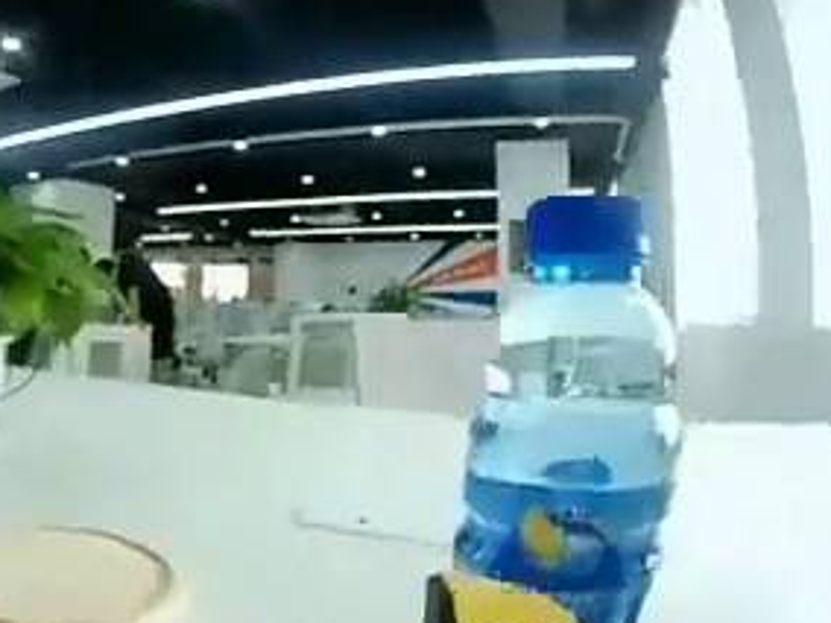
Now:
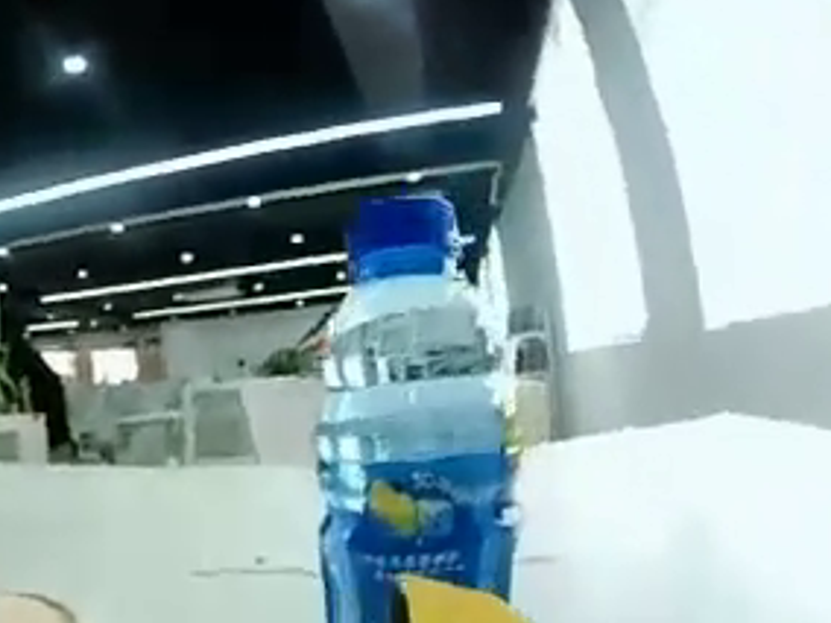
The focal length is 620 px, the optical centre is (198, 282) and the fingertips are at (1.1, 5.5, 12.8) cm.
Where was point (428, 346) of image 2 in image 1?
[623, 381]
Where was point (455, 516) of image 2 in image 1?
[602, 555]
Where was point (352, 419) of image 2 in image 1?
[507, 429]
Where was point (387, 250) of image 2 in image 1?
[566, 254]
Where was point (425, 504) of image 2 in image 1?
[575, 539]
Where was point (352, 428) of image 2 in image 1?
[506, 439]
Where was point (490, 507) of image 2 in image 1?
[637, 550]
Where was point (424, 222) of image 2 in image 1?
[610, 228]
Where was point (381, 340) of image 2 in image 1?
[576, 366]
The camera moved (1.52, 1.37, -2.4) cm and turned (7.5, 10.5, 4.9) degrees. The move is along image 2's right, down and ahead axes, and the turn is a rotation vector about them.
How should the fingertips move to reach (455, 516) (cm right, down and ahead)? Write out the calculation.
Same point in image 1: (602, 555)
Lens distortion: too large to triangulate
Estimated depth ~ 15.9 cm
Right of the camera ~ 7.4 cm
Down from the camera ~ 6.7 cm
From the fingertips = (right, down, depth) - fingertips = (7.4, 6.7, 15.9) - (1.1, 5.5, 12.8) = (6.3, 1.2, 3.1) cm
Between the fingers? no
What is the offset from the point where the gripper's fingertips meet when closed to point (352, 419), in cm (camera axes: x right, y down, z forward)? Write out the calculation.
Same point in image 1: (507, 429)
Lens distortion: too large to triangulate
Estimated depth ~ 17.9 cm
Right of the camera ~ 4.6 cm
Down from the camera ~ 4.1 cm
From the fingertips = (right, down, depth) - fingertips = (4.6, 4.1, 17.9) - (1.1, 5.5, 12.8) = (3.5, -1.4, 5.1) cm
Between the fingers? no
